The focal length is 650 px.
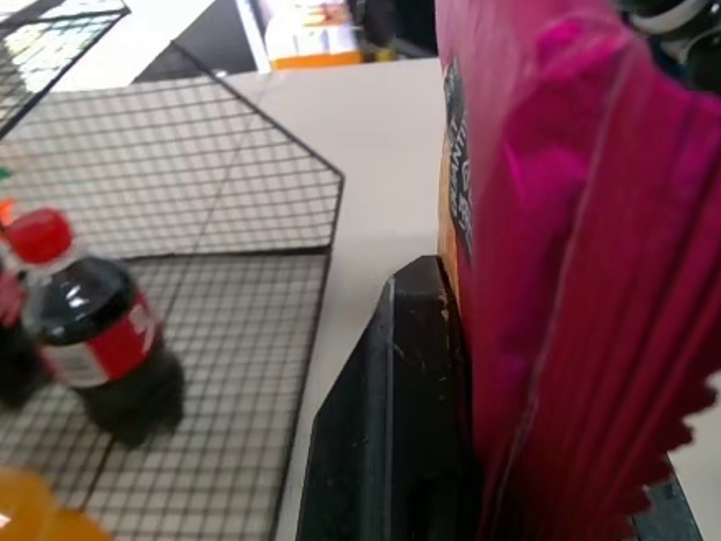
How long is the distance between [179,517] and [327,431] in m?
0.33

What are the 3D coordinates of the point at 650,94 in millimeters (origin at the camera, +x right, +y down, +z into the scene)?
(19, -11, 41)

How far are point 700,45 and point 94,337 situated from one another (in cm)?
36.3

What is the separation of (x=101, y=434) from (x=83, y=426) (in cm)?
1.4

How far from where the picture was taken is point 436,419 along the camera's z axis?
64 millimetres

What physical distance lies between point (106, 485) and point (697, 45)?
1.370 ft

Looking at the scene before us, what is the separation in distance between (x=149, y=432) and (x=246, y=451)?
0.06m

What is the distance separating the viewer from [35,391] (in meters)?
0.43

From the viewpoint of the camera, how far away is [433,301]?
74 mm

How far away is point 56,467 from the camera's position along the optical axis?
1.291 ft

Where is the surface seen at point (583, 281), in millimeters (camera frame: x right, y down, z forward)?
(18, 1, 52)

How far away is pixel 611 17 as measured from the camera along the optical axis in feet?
0.16

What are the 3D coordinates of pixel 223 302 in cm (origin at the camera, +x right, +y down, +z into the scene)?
(-9.7, 2.2, 47.1)

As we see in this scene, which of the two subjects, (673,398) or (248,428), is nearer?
(673,398)

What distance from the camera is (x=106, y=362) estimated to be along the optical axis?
0.34 meters

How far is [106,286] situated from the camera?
0.34 meters

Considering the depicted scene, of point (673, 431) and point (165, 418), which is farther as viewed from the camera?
point (165, 418)

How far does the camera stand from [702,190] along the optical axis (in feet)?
0.13

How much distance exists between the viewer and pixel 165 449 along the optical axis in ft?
1.28

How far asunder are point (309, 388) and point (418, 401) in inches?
13.63
